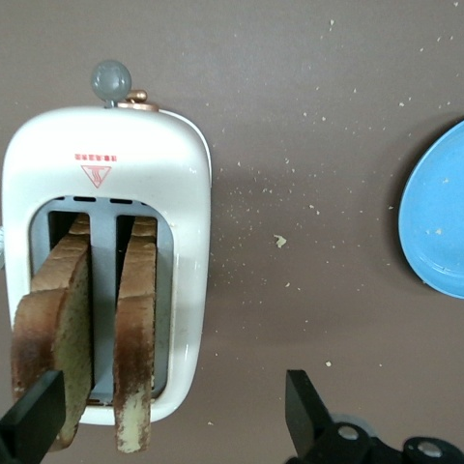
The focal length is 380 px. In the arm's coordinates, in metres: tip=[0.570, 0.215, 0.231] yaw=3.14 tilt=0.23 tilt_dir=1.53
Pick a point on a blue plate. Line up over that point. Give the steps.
Blue plate: at (453, 202)
Where the gripper would land: (185, 294)
Offset right in the image ≈ 0.270 m
Offset up in the image ≈ 0.018 m
Image right, in the arm's axes = (cos(yaw), sin(yaw)) = (cos(3.14), sin(3.14)) = (-1.000, 0.002)
Image up, in the arm's axes = (-sin(yaw), cos(yaw)) = (-0.002, -1.000)
Move = offset right · image right + offset up · image up = 0.270 · (-1.000, 0.002) + 0.018 · (-0.002, -1.000) = (-0.270, -0.017) m
Goal = tip + move = (0.570, 0.215) + (-0.270, -0.017) = (0.300, 0.198) m
Distance to move = √((-0.270)² + (-0.017)²) = 0.271 m
Lined up to begin with (within 0.02 m)? 0.271 ≥ 0.02, so no
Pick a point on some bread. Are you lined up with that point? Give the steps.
Bread: at (133, 350)
Where the gripper would land: (185, 294)
Offset right in the image ≈ -0.020 m
Offset up in the image ≈ 0.007 m (measured in the arm's xy plane; from this camera angle, the point appears below the landing spot)
Image right, in the arm's axes = (cos(yaw), sin(yaw)) = (cos(3.14), sin(3.14)) = (-1.000, 0.002)
Image up, in the arm's axes = (-sin(yaw), cos(yaw)) = (-0.002, -1.000)
Move = offset right · image right + offset up · image up = -0.020 · (-1.000, 0.002) + 0.007 · (-0.002, -1.000) = (0.020, -0.007) m
Goal = tip + move = (0.570, 0.215) + (0.020, -0.007) = (0.590, 0.208) m
Distance to move = √(0.020² + (-0.007)²) = 0.021 m
Lined up (within 0.02 m)? 0.021 ≥ 0.02, so no
